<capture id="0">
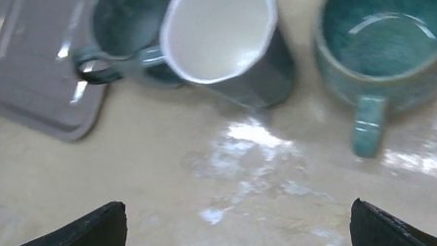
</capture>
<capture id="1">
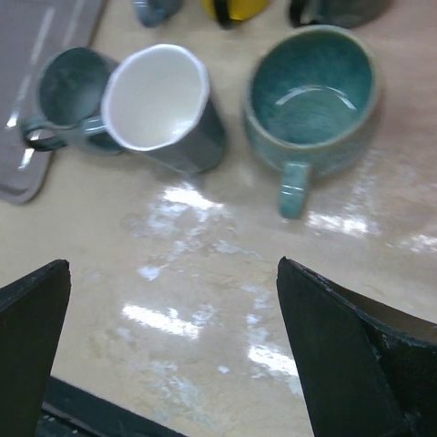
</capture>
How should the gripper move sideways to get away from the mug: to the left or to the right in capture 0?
Left.
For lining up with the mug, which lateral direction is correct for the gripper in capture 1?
Right.
